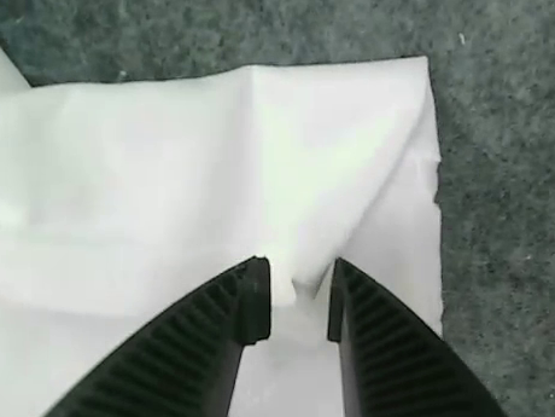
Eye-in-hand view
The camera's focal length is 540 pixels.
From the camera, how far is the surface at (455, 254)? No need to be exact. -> Looks like 17 centimetres.
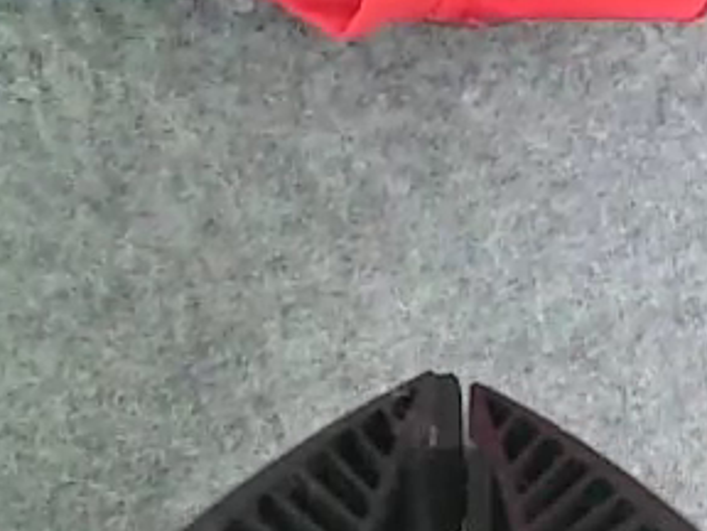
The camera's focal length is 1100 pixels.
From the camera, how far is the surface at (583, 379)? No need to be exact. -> Looks like 28 centimetres.
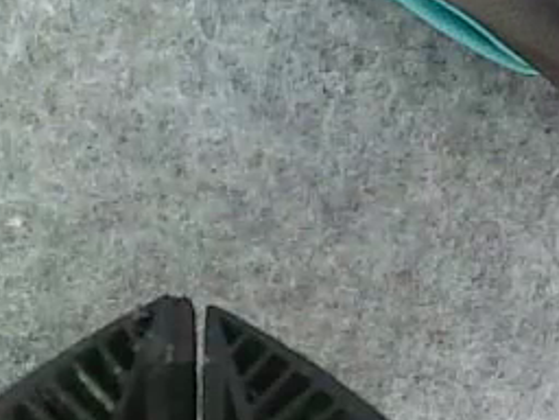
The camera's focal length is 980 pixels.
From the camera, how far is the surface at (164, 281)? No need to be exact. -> Looks like 22 centimetres.
